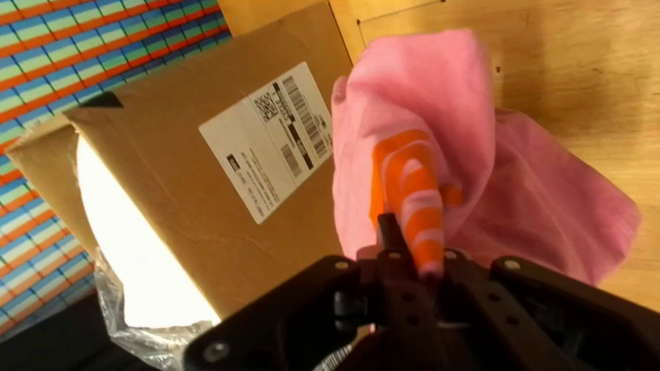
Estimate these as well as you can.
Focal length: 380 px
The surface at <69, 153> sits 43.5 centimeters from the camera.
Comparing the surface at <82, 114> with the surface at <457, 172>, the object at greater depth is the surface at <82, 114>.
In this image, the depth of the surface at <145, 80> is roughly 28.4 centimeters.
